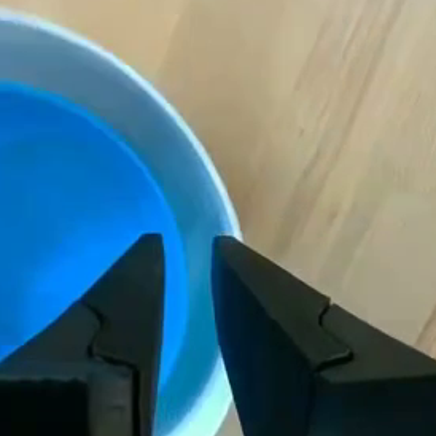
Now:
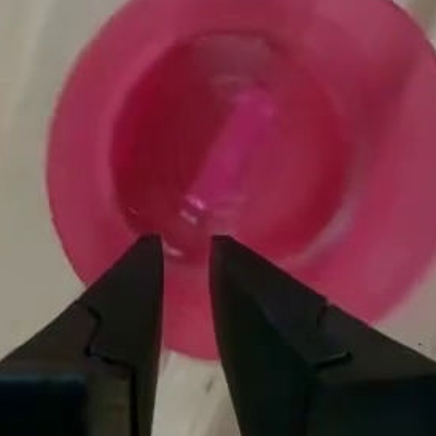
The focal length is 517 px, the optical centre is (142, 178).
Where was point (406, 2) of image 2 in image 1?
out of view
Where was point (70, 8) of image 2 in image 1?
out of view
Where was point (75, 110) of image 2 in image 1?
out of view
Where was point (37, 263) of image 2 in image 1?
out of view
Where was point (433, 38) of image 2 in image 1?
out of view
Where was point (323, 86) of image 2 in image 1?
out of view
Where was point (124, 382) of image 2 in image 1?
on the gripper
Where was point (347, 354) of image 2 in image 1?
on the gripper
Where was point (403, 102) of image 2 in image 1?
out of view
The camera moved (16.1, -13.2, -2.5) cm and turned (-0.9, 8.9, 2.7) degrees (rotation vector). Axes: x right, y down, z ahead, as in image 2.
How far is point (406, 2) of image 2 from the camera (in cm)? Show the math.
Same point in image 1: out of view, so can't triangulate
Depth by eye ~ 18.0 cm
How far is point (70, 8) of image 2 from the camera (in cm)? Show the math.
Same point in image 1: out of view, so can't triangulate
Depth by eye ~ 18.3 cm
